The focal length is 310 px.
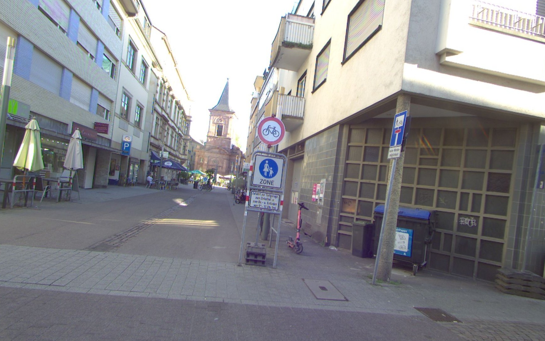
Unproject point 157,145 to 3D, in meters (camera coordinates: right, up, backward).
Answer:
(-13.90, 2.90, -37.59)

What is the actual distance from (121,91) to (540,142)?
24312 millimetres

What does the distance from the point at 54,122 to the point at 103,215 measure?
7.35 m

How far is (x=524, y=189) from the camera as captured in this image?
6773 mm

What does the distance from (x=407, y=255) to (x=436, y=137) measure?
3.04 m

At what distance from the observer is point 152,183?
29.4 metres

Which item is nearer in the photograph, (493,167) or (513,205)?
(513,205)

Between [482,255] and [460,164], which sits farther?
[460,164]

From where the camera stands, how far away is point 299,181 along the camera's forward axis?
15.3m

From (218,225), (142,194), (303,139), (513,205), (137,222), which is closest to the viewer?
(513,205)

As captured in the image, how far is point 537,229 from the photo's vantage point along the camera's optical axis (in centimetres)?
660

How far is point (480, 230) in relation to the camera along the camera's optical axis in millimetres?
7131

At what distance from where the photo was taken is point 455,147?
7593mm

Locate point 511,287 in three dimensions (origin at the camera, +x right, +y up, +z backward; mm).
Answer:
(4872, -2304, -6188)

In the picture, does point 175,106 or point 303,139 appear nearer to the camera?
point 303,139

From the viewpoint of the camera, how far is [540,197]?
6.65 metres

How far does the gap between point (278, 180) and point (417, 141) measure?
14.3ft

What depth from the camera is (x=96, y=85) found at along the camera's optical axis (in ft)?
61.1

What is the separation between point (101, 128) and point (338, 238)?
53.3 feet

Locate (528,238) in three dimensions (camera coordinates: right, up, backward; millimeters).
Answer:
(5393, -1371, -6446)

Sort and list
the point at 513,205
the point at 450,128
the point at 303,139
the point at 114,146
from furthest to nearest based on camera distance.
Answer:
the point at 114,146
the point at 303,139
the point at 450,128
the point at 513,205

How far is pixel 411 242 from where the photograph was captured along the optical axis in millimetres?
6929

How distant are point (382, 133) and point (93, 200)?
12684mm
